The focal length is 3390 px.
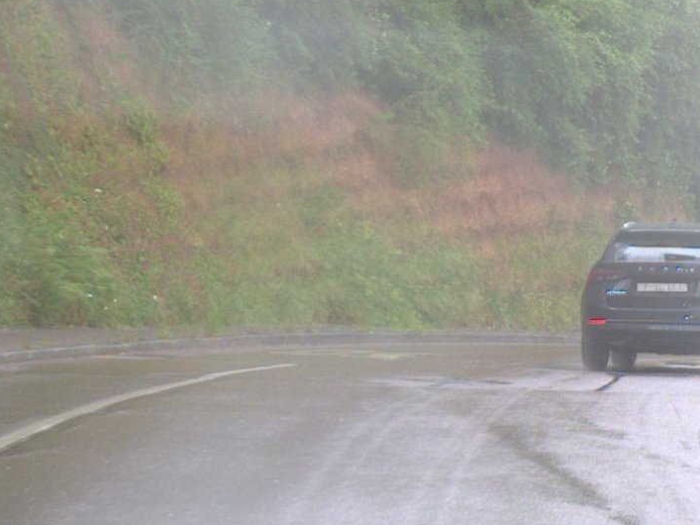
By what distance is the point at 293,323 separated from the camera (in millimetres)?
39568

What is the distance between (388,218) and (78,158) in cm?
1221

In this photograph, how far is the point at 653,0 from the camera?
62.7 m

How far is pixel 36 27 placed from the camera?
39.7 m

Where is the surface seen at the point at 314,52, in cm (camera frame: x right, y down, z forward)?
(-55, -322, 5232)

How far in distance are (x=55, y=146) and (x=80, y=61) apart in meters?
2.88

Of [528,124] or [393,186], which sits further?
[528,124]

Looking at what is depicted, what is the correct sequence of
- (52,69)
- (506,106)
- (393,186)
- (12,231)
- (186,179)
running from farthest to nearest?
(506,106) → (393,186) → (186,179) → (52,69) → (12,231)

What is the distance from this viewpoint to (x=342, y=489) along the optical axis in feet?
48.4

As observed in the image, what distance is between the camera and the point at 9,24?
127 ft

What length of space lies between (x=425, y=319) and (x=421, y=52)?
33.9 feet

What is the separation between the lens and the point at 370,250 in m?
49.5

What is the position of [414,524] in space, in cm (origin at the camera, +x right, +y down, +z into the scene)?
(25, 102, 1334)

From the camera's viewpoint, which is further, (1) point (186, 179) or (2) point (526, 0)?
(2) point (526, 0)

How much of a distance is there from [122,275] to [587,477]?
2227 centimetres

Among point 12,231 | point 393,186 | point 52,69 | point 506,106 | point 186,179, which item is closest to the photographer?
point 12,231

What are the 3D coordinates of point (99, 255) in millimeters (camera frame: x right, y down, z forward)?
(-2748, -80, 37475)

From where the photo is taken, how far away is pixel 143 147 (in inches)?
1661

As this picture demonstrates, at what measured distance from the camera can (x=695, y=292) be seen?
31.4 meters

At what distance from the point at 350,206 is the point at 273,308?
661 cm

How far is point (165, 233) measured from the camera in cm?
4066

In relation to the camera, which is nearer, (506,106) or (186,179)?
(186,179)

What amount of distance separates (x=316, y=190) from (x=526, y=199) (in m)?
10.8
